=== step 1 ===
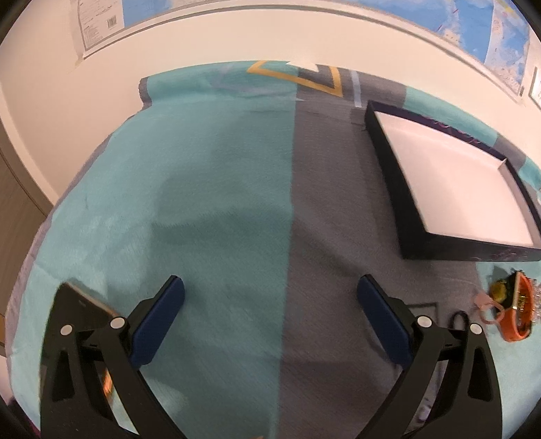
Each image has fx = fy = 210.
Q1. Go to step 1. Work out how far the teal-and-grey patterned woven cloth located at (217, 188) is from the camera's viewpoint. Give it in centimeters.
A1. approximately 15.6 cm

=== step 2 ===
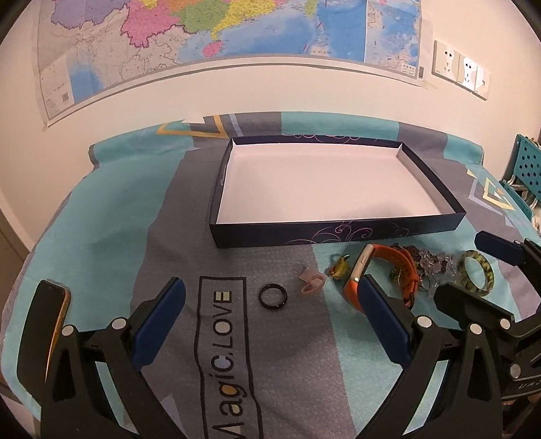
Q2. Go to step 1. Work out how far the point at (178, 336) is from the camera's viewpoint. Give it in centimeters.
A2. approximately 9.5 cm

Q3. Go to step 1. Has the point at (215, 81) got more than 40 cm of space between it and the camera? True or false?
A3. false

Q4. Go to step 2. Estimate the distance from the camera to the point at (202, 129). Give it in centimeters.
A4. approximately 35.8 cm

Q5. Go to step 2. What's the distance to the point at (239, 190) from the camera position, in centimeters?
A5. approximately 25.6 cm

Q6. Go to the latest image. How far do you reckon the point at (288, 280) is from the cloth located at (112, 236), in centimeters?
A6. approximately 20.5 cm

